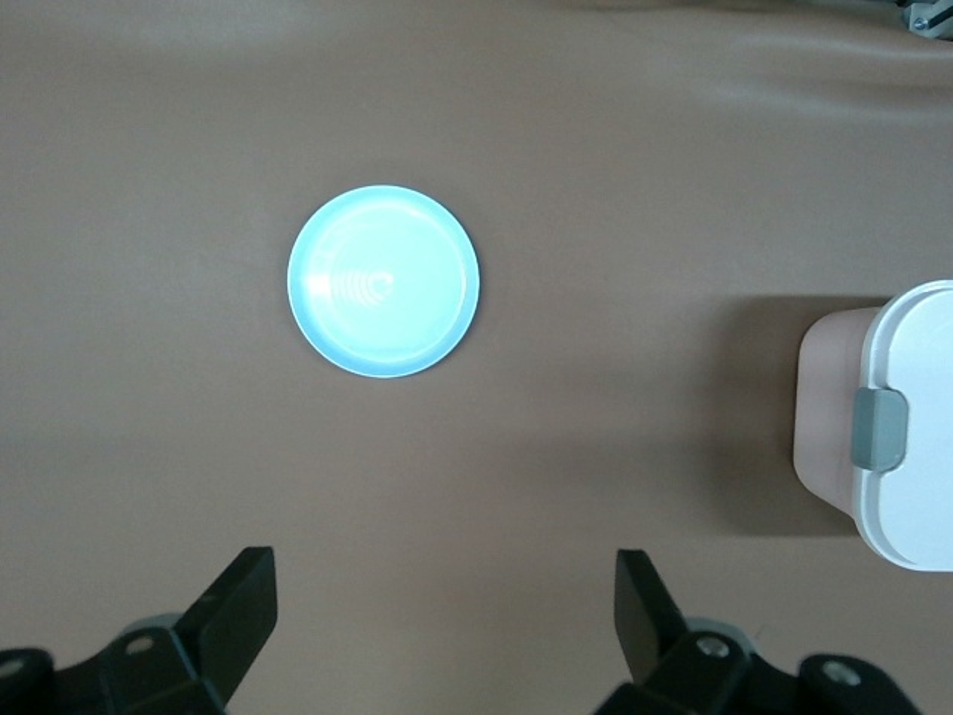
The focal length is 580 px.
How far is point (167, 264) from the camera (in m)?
0.56
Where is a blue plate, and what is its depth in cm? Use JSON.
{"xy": [381, 267], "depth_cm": 57.1}
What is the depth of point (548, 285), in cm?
58.7
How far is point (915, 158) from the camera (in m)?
0.60
